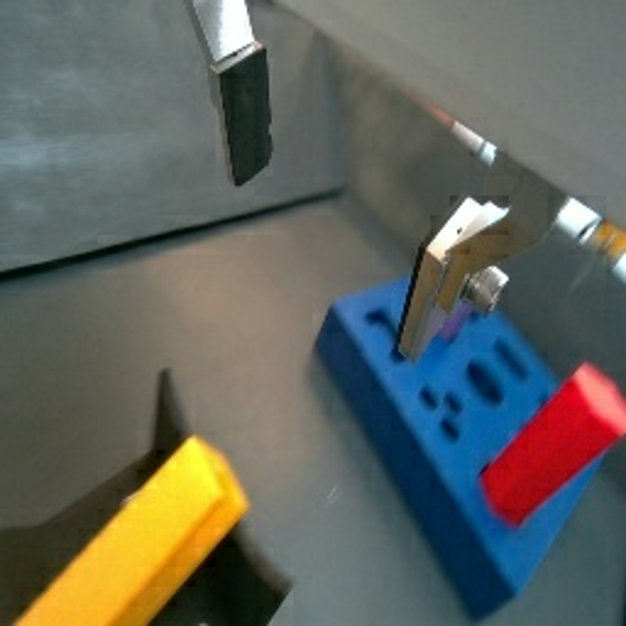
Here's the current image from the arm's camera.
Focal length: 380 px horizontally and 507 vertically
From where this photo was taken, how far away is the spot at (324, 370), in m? 0.389 meters
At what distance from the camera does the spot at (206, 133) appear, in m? 0.445 meters
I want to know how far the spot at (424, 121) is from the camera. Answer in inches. 21.3 inches
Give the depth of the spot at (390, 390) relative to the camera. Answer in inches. 13.1 inches
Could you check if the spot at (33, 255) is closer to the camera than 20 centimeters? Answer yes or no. No
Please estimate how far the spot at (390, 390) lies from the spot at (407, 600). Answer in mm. 122 millimeters
